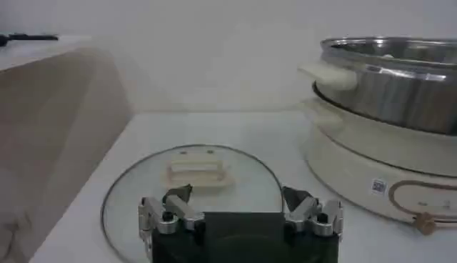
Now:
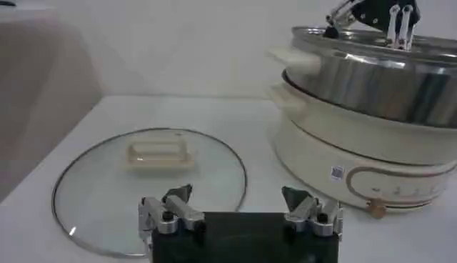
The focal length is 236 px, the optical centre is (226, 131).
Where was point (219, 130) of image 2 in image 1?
[249, 145]
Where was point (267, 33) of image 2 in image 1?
[291, 47]
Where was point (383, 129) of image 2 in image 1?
[427, 142]
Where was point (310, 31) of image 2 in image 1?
[338, 42]
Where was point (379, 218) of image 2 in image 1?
[428, 234]
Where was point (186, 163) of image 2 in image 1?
[222, 181]
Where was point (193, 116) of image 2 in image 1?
[222, 132]
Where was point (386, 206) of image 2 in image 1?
[435, 220]
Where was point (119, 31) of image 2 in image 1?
[150, 55]
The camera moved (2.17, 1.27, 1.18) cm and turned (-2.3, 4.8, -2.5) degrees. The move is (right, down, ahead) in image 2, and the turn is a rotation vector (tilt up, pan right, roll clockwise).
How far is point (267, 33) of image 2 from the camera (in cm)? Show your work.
Same point in image 1: (291, 47)
Lens distortion: small
Without the rotation = (291, 47) rotated by (2.3, -4.8, 2.5) degrees = (275, 40)
Shift in x = 275 − 267 = 8 px, too small to triangulate
Depth by eye ≈ 60.0 cm
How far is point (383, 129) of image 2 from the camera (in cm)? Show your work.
Same point in image 1: (427, 142)
Lens distortion: small
Without the rotation = (427, 142) rotated by (2.3, -4.8, 2.5) degrees = (394, 140)
Shift in x = 394 − 383 = 11 px
Pixels from centre = 394 − 226 = 168 px
Depth = (focal length × move right − pixels from centre × move ahead) / shift = (236 × 2.17 − 168 × 1.18) / 11 = (512.12 − 198.24) / 11 = 313.88 / 11 = 28.5 cm
